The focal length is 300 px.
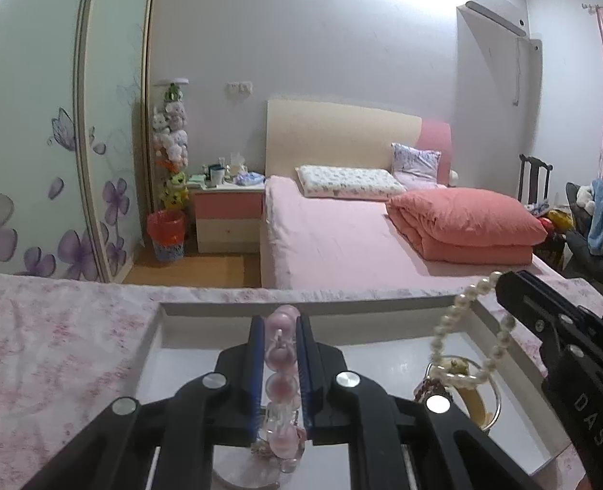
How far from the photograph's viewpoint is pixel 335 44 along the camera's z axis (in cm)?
176.8

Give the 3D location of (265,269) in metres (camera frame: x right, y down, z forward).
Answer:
(-0.159, 0.111, 1.318)

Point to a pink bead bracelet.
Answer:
(281, 385)

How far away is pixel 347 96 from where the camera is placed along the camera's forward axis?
6.369 feet

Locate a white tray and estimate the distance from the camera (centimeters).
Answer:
(166, 337), 23.3 centimeters

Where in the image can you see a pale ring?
[243,482]

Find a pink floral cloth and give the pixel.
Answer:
(17, 357)

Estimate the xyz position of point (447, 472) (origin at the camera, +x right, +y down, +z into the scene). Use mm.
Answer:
(32, 47, 43)

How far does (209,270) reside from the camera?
5.745 ft

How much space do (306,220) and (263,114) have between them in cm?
101.1

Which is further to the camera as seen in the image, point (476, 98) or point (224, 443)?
point (476, 98)

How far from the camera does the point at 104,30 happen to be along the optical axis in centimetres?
97.7

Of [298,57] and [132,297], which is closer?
[132,297]

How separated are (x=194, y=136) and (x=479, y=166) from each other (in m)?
2.417

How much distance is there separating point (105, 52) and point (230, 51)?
90.1 cm

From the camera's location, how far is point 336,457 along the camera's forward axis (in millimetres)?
156

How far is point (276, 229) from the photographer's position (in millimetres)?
1311

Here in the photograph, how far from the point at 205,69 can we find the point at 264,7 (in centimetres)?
64.0

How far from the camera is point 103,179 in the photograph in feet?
4.194

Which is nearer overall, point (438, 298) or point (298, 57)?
point (438, 298)

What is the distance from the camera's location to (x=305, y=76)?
72.77 inches
